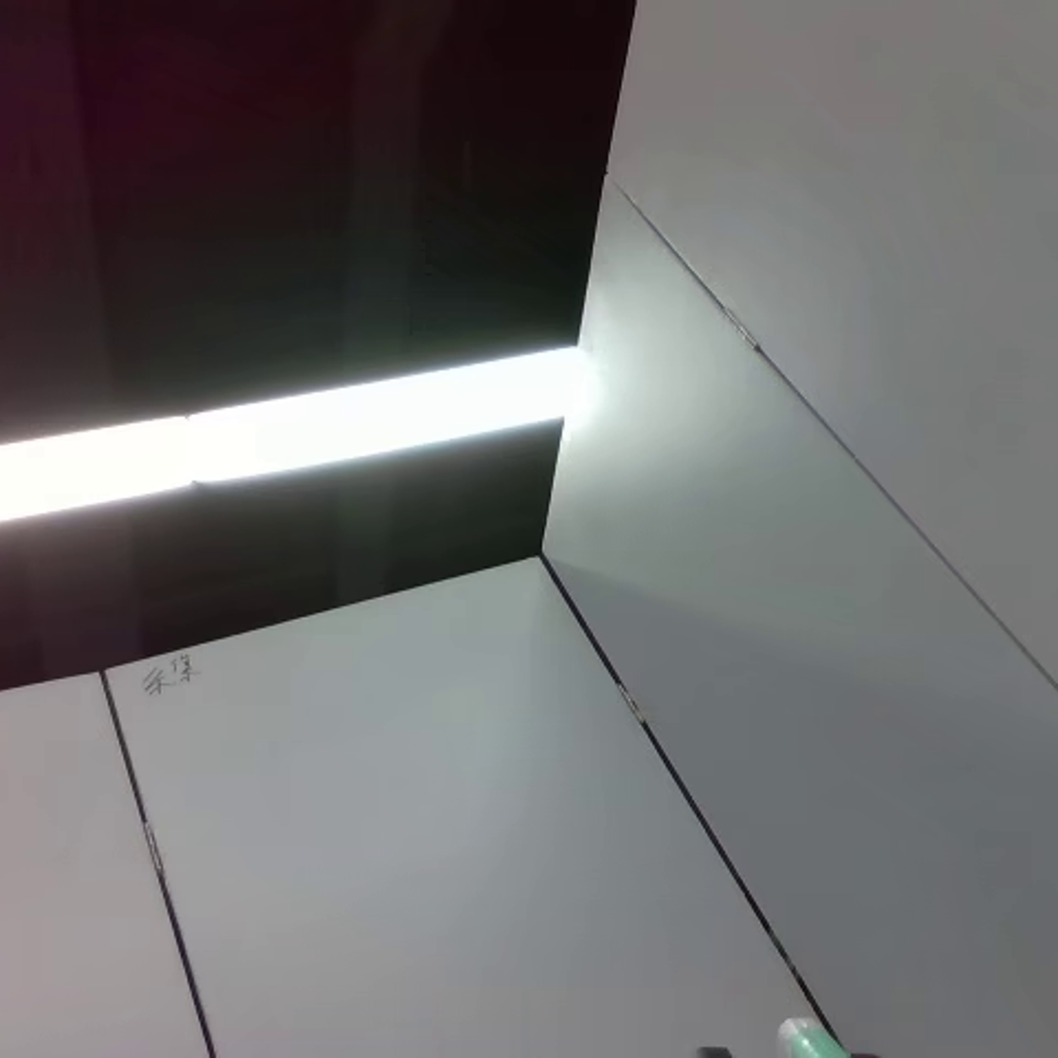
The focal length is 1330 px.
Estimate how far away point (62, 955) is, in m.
0.97
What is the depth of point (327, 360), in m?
2.35
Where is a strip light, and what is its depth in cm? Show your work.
Location: (223, 452)
Endpoints: (215, 410), (228, 482)
Apparent size = √((228 - 215)² + (482 - 410)²) = 73 px
Real size ≈ 11.8 cm
Distance from the camera = focal length × real size / apparent size = 1330 × 11.8 / 73 = 215.0 cm
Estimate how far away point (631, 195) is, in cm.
102.9
